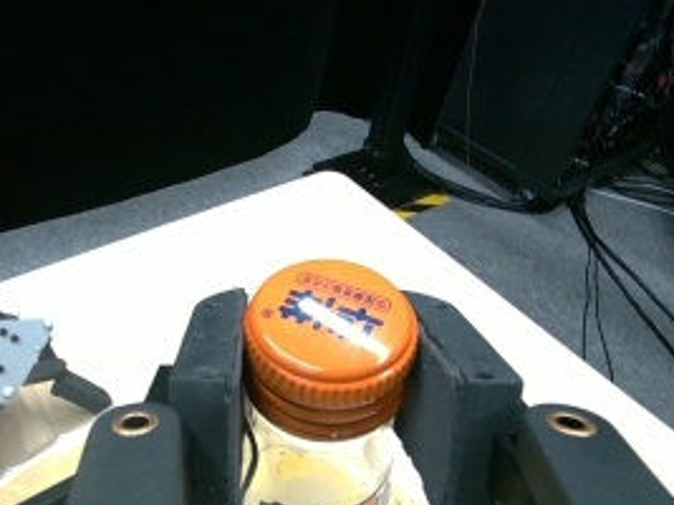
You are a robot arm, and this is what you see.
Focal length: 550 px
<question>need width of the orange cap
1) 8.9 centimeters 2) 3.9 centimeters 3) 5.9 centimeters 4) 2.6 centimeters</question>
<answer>4</answer>
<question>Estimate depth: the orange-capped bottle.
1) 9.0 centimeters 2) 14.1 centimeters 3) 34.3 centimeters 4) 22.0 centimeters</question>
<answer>1</answer>
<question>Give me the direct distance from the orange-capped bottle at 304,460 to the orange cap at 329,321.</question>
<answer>2.3 centimeters</answer>
